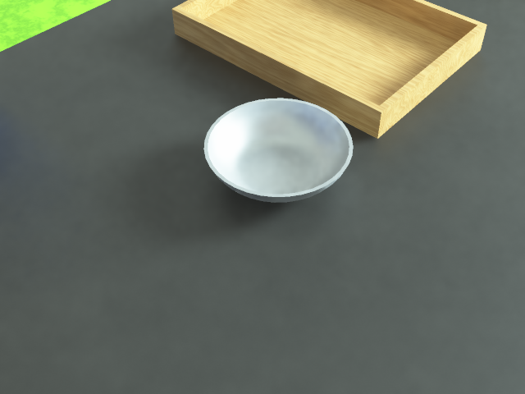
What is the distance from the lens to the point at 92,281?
0.48 metres

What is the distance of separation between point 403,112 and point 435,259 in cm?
16.4

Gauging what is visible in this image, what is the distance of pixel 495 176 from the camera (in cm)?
54.8

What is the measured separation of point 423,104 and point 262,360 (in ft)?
0.99

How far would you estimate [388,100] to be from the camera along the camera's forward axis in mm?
573

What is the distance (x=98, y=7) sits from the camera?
2.435ft

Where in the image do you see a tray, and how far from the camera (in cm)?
(339,50), 67.3 cm

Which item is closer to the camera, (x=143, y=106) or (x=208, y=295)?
(x=208, y=295)

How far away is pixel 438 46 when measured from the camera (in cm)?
67.6

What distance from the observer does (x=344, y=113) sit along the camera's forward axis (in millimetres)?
593

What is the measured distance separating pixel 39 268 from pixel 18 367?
0.08 m

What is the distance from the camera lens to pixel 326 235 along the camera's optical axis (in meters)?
0.51

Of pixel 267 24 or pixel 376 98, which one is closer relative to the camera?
pixel 376 98

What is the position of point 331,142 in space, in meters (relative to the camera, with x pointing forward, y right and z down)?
(0.556, 0.057, -0.045)

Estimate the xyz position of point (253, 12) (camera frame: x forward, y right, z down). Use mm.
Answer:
(725, -10, -199)

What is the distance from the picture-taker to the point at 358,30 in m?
0.70

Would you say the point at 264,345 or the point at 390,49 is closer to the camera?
the point at 264,345

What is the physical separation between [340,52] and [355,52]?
0.01 m
